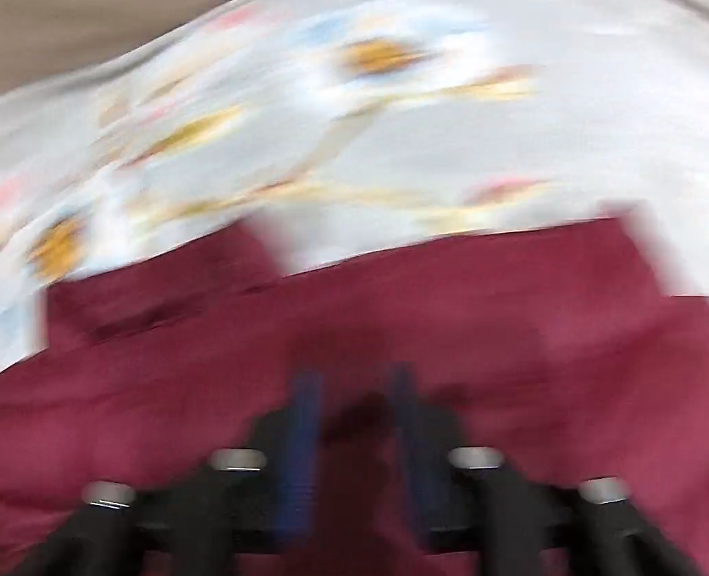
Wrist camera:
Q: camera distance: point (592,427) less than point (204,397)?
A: Yes
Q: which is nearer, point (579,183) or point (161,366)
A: point (161,366)
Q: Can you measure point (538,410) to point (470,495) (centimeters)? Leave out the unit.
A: 8.3
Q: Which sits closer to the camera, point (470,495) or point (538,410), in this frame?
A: point (470,495)
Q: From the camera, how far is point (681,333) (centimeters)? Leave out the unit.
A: 14.3
